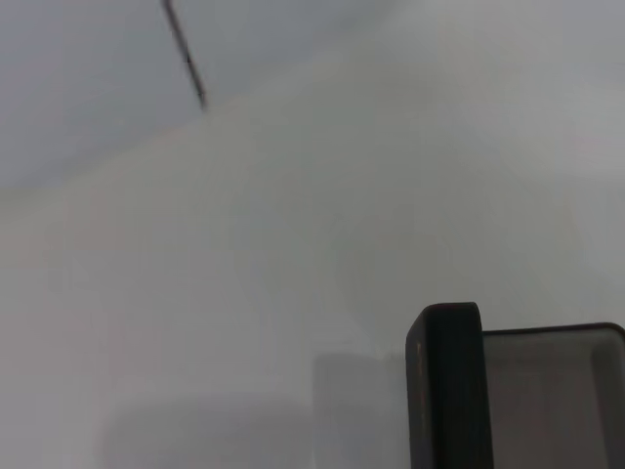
Please report the distance between the lens and the spot at pixel 188,257. Reply in plain English.
Roughly 62.0 cm.
Along the viewing direction, how far away is the spot at pixel 96,272? Reply in plain English.
Looks like 62.4 cm.
If I'm looking through this camera, how far away is the spot at pixel 355,148? Reply in plain English.
The spot at pixel 355,148 sits about 65.0 cm away.
distance from camera to the spot at pixel 53,313? Reply in plain English.
Close to 61.1 cm.
How far is the spot at pixel 245,290 from where the picture was taken? Reply in plain English.
About 60.1 cm from the camera.
What distance separates the spot at pixel 354,306 from the camera? Reply in plain English.
I'd estimate 58.5 cm.
